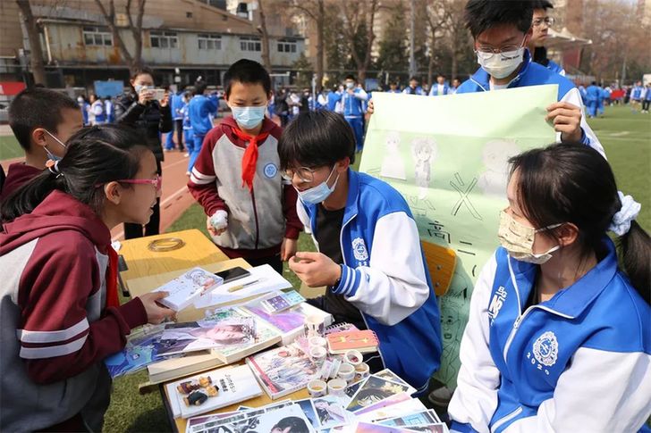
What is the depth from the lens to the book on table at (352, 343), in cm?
171.1
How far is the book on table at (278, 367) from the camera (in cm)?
162.4
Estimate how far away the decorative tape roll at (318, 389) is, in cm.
149.7
